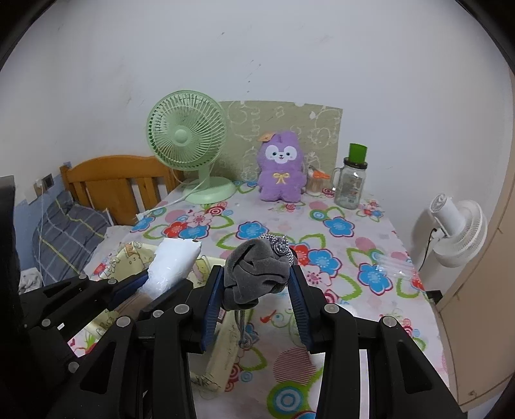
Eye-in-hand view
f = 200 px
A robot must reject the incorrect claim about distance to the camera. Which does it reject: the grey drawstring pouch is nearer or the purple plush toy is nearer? the purple plush toy is nearer
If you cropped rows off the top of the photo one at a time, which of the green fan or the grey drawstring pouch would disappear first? the green fan
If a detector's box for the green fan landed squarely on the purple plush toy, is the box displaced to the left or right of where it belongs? right
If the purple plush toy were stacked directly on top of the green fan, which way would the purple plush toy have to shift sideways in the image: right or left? left
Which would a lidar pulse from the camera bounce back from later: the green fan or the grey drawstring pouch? the green fan
